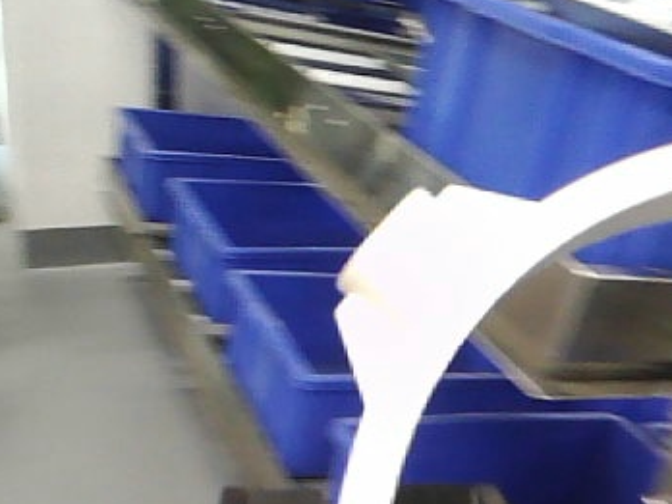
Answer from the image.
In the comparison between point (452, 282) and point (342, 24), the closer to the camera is point (452, 282).
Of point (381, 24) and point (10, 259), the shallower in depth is point (381, 24).
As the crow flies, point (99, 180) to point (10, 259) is 1.1 ft.
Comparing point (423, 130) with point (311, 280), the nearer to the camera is point (423, 130).
